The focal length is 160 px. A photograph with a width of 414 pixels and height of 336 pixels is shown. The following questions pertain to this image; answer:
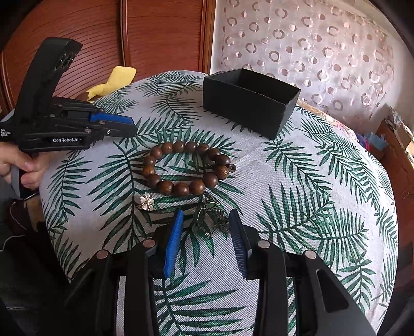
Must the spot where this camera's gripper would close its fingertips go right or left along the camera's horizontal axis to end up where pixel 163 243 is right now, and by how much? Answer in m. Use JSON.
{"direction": "left", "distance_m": 0.025}

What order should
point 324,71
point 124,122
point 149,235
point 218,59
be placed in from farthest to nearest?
point 218,59
point 324,71
point 124,122
point 149,235

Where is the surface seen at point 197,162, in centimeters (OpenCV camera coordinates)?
(-1.0, -1.2, 17.0)

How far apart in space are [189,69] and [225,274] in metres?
1.375

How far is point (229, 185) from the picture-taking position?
153mm

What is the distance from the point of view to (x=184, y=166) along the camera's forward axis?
0.548ft

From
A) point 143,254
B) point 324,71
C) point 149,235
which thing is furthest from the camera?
point 324,71

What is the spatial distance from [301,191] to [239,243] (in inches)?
4.31

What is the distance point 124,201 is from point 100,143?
0.114m

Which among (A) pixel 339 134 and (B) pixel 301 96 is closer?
(A) pixel 339 134

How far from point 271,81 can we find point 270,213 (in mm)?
250

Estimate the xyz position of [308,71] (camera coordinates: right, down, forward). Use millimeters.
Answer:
(1212, -1223, 1289)

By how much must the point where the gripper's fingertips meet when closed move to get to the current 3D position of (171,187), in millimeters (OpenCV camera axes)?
(-31, -25, 8)

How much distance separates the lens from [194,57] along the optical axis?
41.67 inches

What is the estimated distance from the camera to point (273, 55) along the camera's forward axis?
1.421 metres

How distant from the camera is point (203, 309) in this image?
0.083 metres

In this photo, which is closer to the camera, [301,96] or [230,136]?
[230,136]

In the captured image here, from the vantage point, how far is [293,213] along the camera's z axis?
13.4cm

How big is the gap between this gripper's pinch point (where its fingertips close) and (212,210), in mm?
9

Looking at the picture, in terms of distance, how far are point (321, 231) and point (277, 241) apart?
0.177ft

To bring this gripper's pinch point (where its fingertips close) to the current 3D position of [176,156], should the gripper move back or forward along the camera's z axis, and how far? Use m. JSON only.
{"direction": "forward", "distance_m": 0.046}

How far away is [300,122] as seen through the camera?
250 mm

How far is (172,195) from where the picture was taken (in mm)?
143

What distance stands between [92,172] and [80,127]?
0.062m

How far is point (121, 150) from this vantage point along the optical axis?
0.181m

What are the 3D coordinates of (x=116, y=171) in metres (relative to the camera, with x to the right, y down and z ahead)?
(-0.100, -0.004, 0.158)

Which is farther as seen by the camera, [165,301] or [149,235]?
[149,235]
